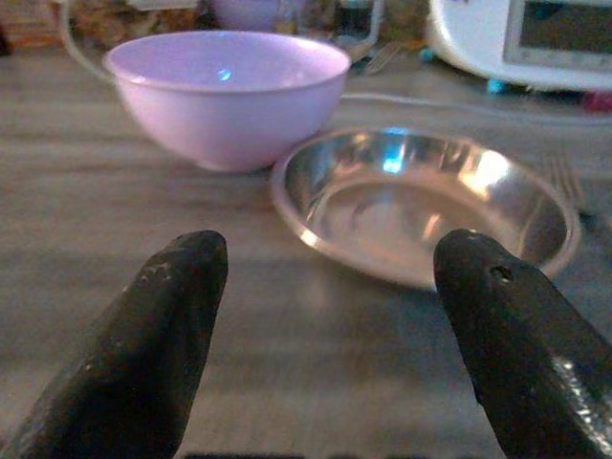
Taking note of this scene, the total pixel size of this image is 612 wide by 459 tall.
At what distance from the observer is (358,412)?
0.135 meters

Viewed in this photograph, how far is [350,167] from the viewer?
24.4cm

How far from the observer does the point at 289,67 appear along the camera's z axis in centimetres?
29.3

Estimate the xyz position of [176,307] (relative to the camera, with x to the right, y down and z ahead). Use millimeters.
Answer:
(-23, 14, 68)

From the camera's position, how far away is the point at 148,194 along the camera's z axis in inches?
9.40

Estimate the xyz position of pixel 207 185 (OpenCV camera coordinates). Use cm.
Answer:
(-6.5, -2.7, 24.9)

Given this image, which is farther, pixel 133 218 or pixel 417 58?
pixel 417 58

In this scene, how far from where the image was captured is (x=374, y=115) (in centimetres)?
37.0

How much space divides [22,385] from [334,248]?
122 millimetres

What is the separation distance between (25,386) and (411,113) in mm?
361

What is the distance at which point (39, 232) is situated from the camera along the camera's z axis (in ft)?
0.672

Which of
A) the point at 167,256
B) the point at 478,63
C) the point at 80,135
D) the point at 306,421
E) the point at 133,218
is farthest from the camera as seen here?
the point at 478,63

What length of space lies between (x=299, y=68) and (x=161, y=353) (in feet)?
0.872

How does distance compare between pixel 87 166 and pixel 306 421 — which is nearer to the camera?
pixel 306 421

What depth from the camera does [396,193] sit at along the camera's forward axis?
0.240 metres

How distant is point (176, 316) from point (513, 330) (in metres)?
0.058

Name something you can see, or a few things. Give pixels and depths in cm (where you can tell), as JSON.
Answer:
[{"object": "steel plate", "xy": [426, 203], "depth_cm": 23.5}, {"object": "lilac bowl", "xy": [228, 93]}]

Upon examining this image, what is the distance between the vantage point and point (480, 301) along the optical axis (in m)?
0.076
